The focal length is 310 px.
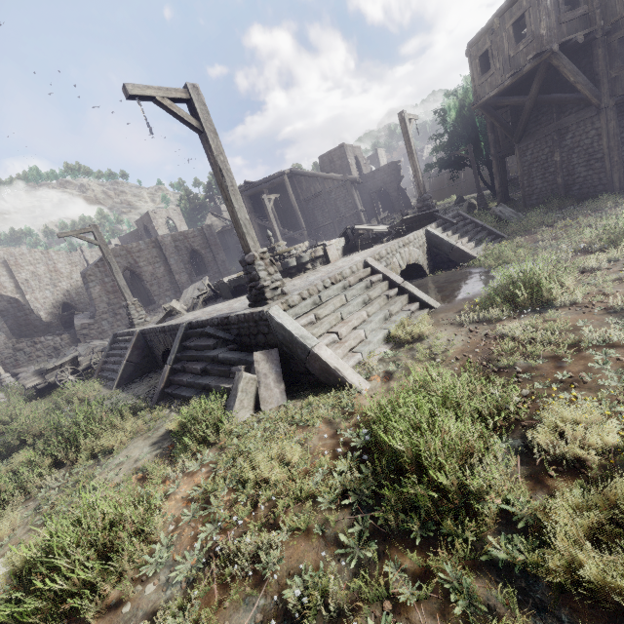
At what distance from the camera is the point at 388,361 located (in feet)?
19.4

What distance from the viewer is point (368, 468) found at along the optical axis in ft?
11.6

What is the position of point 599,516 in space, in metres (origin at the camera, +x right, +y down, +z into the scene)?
(2.03, 1.44, 2.21)

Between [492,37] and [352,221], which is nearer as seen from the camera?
[492,37]

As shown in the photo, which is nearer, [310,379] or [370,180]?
[310,379]

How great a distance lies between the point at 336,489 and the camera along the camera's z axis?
331 cm

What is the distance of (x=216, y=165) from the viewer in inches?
263

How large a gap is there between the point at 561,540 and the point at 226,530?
301 centimetres

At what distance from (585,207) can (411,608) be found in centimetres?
1640

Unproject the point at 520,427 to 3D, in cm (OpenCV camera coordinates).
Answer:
(212, 117, 317)

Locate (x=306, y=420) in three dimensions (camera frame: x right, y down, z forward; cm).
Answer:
(-8, 168, 483)

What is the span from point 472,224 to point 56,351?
97.5ft

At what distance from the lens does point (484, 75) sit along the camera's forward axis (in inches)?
645

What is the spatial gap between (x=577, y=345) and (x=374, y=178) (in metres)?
41.5

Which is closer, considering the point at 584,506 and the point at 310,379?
the point at 584,506

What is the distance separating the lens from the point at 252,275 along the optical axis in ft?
23.0

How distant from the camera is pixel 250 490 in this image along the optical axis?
3.79m

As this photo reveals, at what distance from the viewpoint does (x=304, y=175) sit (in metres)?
30.4

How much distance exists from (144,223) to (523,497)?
63360 millimetres

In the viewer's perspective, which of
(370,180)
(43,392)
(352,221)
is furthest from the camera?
(370,180)

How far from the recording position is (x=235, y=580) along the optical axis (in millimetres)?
2799

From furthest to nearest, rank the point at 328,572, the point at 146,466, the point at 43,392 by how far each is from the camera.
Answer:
the point at 43,392
the point at 146,466
the point at 328,572

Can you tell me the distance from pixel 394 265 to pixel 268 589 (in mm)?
8477
